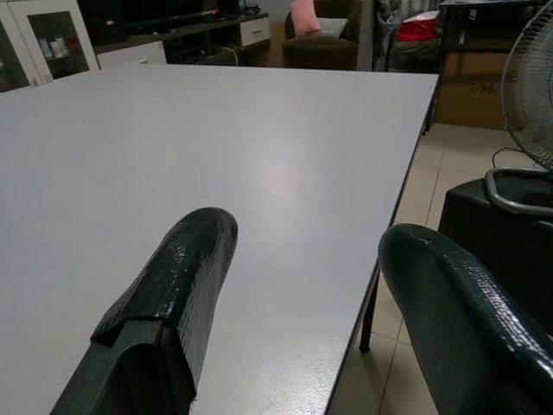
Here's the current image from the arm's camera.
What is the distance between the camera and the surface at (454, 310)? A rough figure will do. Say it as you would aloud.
Seven centimetres
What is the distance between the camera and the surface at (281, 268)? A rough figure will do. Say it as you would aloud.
Twenty-two centimetres
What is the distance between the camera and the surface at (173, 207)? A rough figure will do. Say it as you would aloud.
Twenty-eight centimetres
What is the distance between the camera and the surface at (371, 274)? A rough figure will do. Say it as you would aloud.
Twenty-one centimetres
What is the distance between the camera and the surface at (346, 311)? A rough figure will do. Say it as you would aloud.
Nineteen centimetres
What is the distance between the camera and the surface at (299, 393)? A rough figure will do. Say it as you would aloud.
Fifteen centimetres
